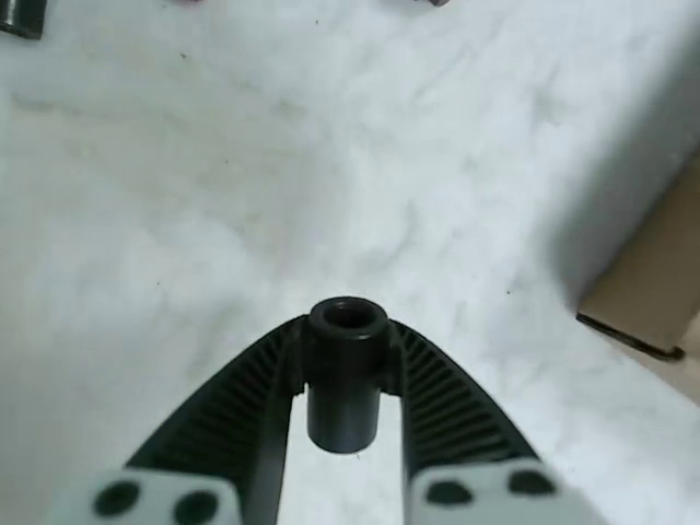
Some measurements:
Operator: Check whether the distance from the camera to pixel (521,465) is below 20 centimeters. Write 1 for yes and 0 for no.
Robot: 1
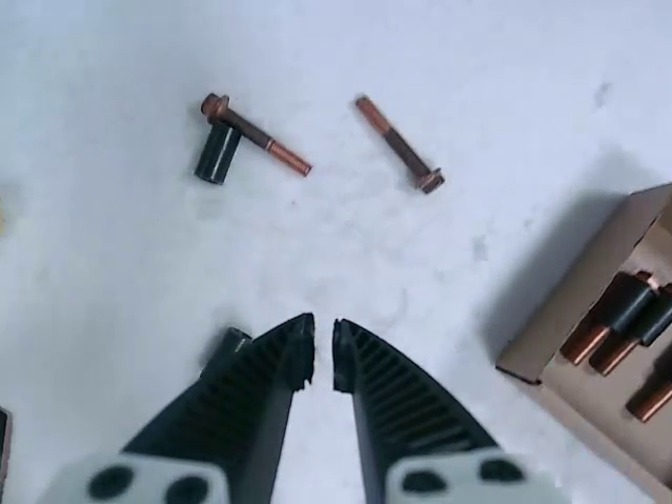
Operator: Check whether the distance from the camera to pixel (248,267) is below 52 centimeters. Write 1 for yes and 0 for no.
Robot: 1
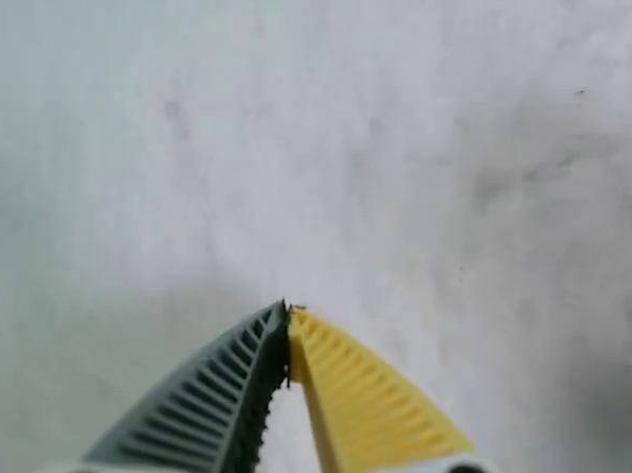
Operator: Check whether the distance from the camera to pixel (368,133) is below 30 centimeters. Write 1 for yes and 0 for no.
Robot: 1
